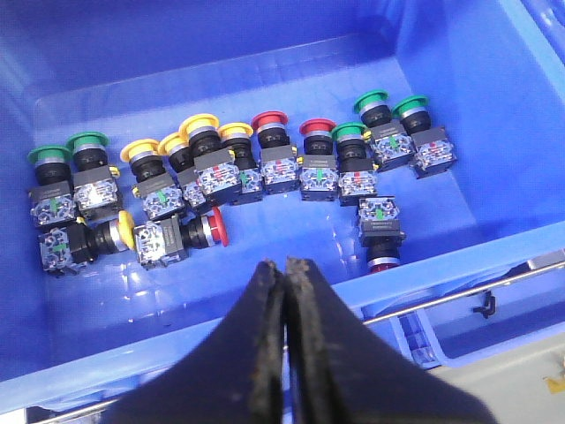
Prompt: Range to the surface at (459, 76)? Use centimeters. Use a full sentence.
Response: The camera is separated from the surface at (459, 76) by 39.2 cm.

Prompt: Which is farther out, the surface at (94, 155) or the surface at (322, 81)? Use a full sentence.
Response: Seen from the camera, of the surface at (94, 155) and the surface at (322, 81) the further one is the surface at (322, 81).

Prompt: What's the depth to the surface at (158, 357)? Use centimeters. Use a full sentence.
Response: The camera's distance to the surface at (158, 357) comes out to 21.7 cm.

Prompt: How do the surface at (366, 147) and the surface at (500, 92) compare, which is closer to the camera? Use a full sentence.
Response: In the comparison between the surface at (366, 147) and the surface at (500, 92), the closer to the camera is the surface at (500, 92).

